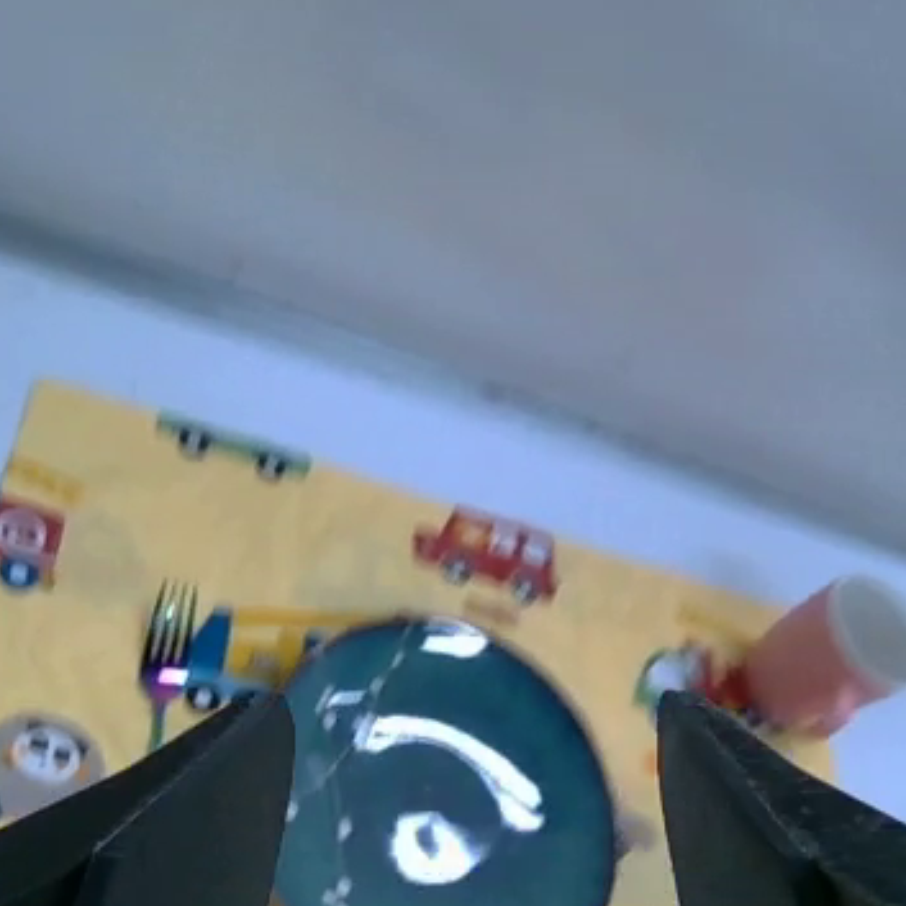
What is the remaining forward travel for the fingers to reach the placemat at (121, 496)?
~30.4 cm
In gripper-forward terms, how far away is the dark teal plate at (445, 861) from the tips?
~14.7 cm
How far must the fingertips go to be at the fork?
~40.3 cm
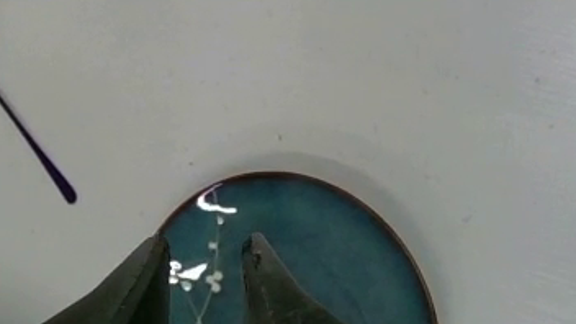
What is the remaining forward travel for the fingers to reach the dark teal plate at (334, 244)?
~13.6 cm
